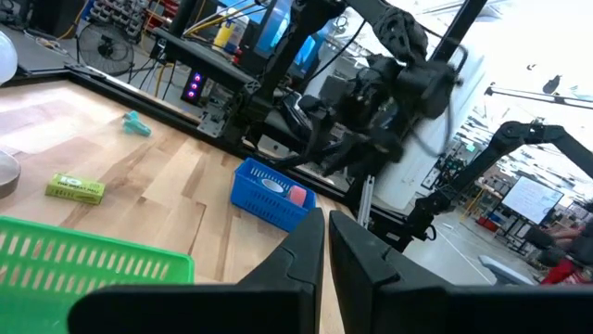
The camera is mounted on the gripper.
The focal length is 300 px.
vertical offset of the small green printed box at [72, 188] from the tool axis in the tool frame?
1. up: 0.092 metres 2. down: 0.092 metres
2.

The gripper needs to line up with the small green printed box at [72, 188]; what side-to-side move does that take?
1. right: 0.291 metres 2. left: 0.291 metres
2.

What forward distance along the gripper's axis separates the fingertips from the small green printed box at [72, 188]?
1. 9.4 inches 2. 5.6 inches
1.

